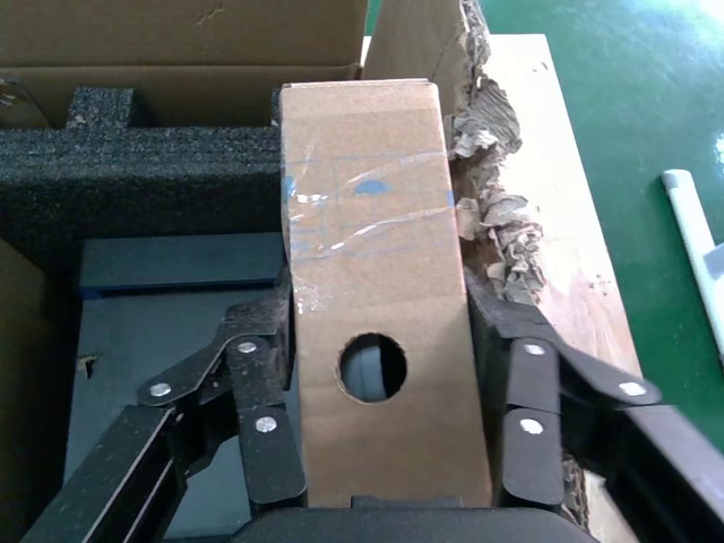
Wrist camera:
[INFO] point <27, 302> depth estimate: 387 millimeters
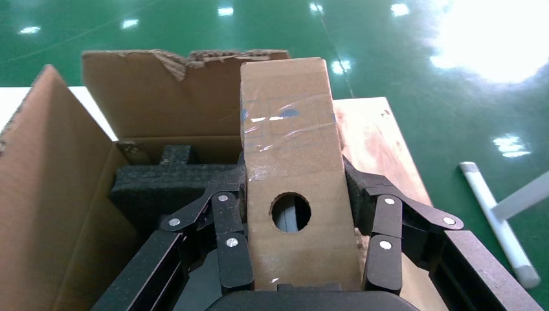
[INFO] point <452, 136> depth estimate: 1484 millimeters
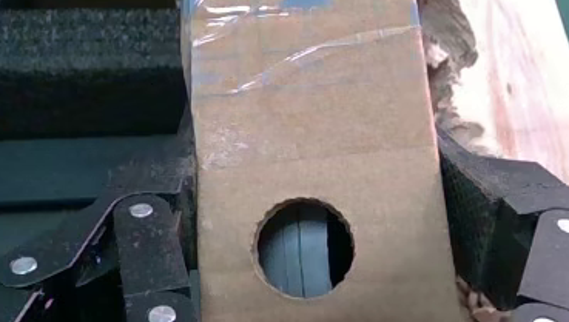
[INFO] point <210, 288> depth estimate: 130 millimeters
